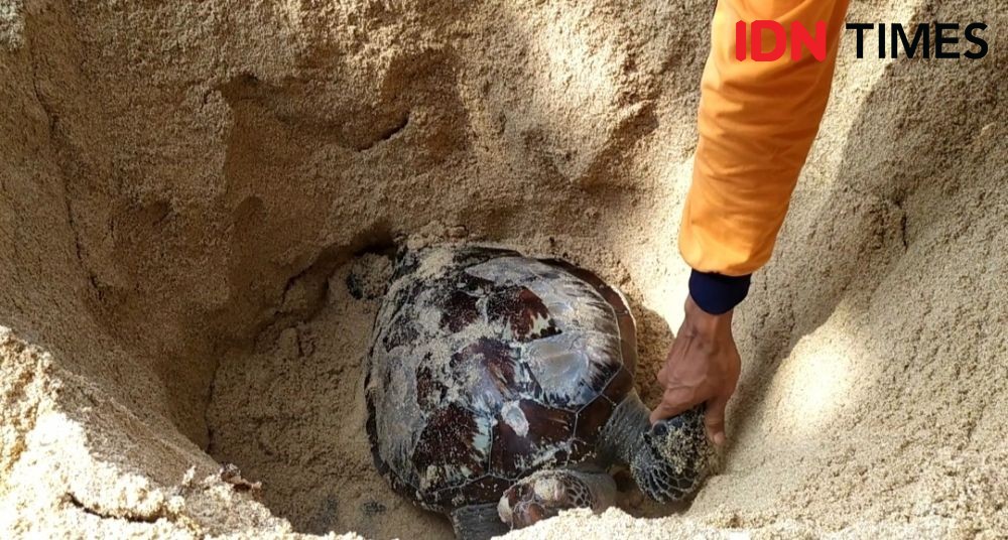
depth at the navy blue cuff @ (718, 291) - 138.7 cm
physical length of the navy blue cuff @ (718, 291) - 8.0 cm
